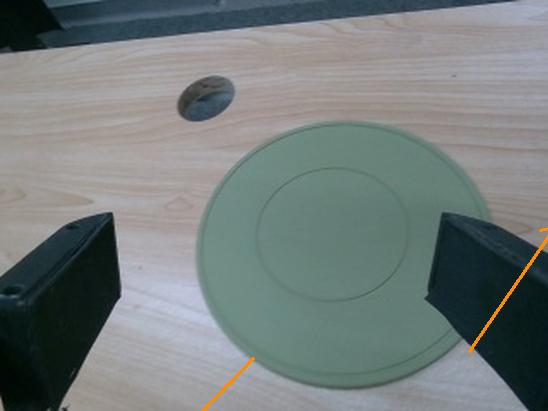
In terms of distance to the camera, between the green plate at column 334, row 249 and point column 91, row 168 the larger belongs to point column 91, row 168.
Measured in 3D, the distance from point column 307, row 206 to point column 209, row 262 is three inches.
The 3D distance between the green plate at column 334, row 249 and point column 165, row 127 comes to seven inches.
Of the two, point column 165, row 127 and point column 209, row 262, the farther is point column 165, row 127.
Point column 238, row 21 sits fifty-three inches from the camera.
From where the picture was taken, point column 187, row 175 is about ten inches away.
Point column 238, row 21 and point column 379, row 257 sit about fifty-three inches from each other.
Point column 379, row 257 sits eight inches from the camera.
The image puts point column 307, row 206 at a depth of nine inches.
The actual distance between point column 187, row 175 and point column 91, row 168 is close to three inches.
